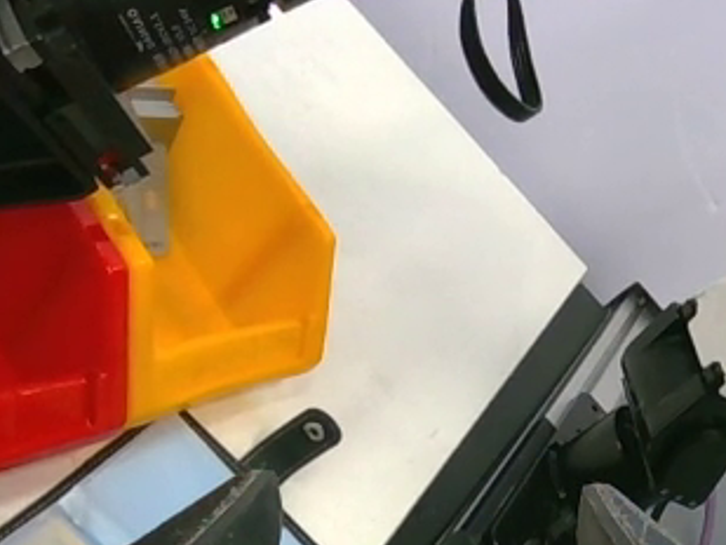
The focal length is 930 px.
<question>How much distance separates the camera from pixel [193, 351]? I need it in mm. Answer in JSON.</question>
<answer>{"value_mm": 387}</answer>
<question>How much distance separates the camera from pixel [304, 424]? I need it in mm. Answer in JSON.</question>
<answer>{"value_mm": 423}</answer>
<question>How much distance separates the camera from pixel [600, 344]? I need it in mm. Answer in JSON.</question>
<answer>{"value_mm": 733}</answer>
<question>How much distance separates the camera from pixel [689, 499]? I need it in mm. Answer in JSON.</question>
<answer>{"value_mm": 497}</answer>
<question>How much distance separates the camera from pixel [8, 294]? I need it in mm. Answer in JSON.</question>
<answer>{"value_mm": 375}</answer>
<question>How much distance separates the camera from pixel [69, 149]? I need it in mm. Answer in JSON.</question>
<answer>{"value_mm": 306}</answer>
